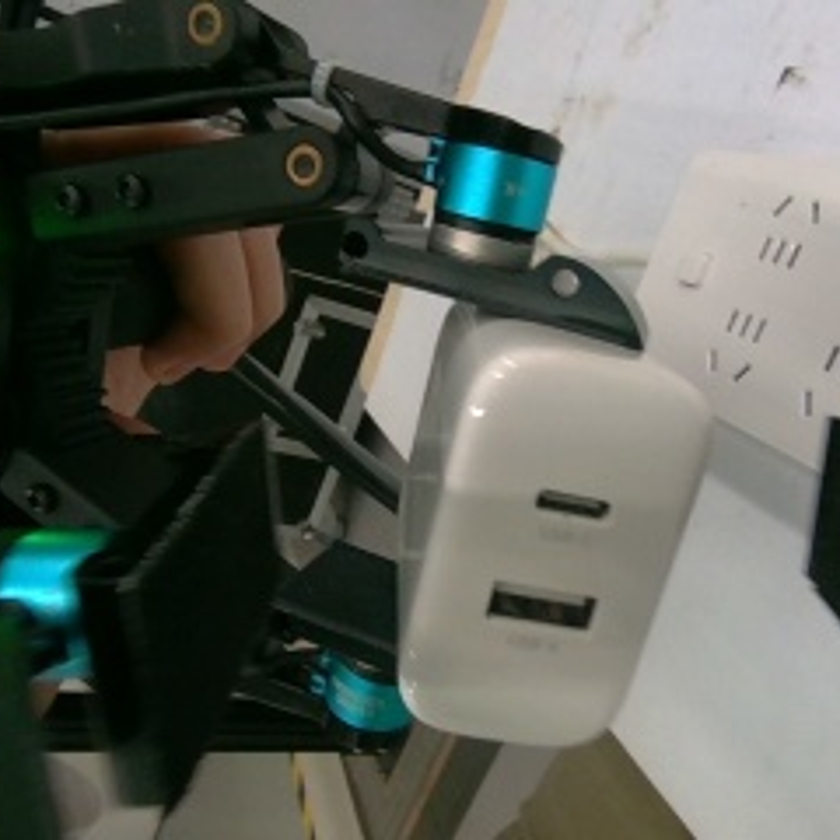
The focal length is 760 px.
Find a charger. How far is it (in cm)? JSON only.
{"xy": [547, 526], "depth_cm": 6.8}
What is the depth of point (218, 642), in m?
0.094
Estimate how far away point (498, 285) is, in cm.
7.8
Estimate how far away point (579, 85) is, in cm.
42.5
